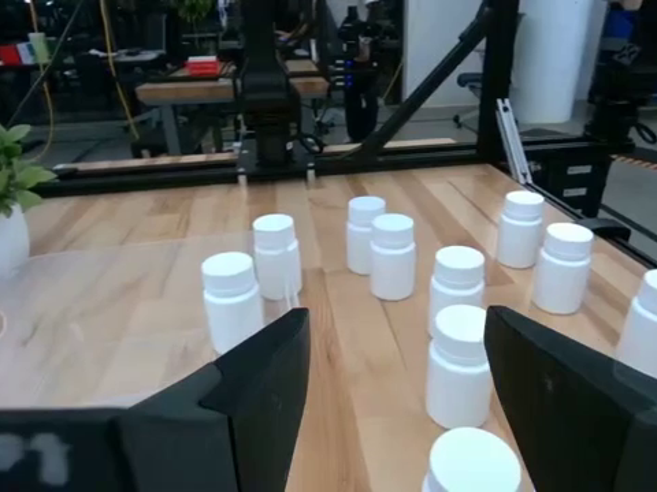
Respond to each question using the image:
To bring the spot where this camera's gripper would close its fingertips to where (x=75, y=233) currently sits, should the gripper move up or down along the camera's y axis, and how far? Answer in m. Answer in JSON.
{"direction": "up", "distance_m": 0.036}

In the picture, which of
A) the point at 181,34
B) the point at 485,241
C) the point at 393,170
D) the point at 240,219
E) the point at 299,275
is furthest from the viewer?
the point at 181,34

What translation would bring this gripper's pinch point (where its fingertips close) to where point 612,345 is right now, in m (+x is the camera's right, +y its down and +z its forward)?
(0.201, 0.057, 0.215)

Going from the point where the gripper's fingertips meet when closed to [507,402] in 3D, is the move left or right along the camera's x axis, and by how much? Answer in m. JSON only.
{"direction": "right", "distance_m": 0.019}

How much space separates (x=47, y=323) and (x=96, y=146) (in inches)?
148.79

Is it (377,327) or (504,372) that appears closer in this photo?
(504,372)

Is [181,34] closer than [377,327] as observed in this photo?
No

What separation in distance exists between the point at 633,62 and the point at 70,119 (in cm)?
424.5

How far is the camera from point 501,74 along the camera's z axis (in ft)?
2.269

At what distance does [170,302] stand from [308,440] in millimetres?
209

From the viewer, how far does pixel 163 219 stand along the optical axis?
1.973 feet

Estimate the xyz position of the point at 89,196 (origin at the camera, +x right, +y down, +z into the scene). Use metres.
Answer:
(-0.364, -0.076, 0.705)

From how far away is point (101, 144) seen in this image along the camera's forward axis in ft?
12.397

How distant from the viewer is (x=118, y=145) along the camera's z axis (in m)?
3.733

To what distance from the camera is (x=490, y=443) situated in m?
0.177

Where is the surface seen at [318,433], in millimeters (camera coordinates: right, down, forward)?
(-6, 116, 273)

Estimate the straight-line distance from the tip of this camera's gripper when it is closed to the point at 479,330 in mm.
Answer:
153

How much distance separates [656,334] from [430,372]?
0.510 ft

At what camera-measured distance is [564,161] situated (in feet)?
2.501

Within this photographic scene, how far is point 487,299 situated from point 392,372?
5.08 inches

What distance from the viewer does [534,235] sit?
0.418 metres

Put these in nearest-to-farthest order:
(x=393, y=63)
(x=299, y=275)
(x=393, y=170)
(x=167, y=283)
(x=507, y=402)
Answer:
(x=507, y=402) < (x=299, y=275) < (x=167, y=283) < (x=393, y=170) < (x=393, y=63)

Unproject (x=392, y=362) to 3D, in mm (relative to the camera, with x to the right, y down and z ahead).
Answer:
(48, 86, 324)

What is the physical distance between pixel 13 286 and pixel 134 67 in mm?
3351

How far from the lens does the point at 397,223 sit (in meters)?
0.378

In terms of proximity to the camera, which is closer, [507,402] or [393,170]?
[507,402]

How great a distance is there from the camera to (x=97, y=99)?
382.8 cm
